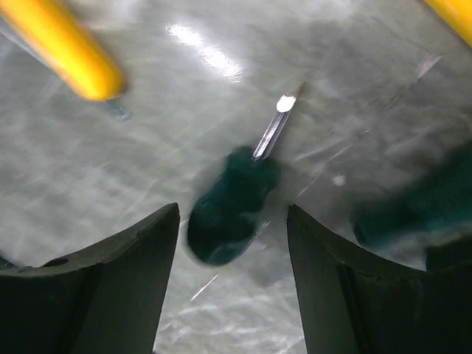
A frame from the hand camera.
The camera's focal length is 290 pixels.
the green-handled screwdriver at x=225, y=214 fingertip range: 1.8 cm
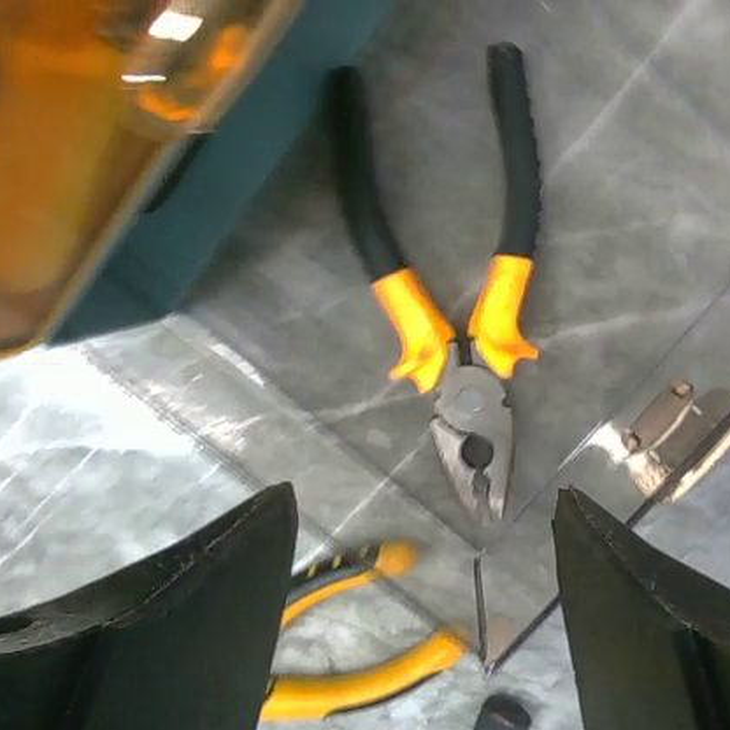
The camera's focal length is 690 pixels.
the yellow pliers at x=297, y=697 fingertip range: 13.7 cm
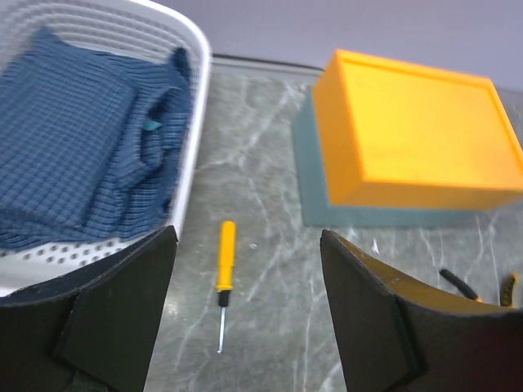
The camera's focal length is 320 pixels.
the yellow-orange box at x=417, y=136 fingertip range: 27.3 cm
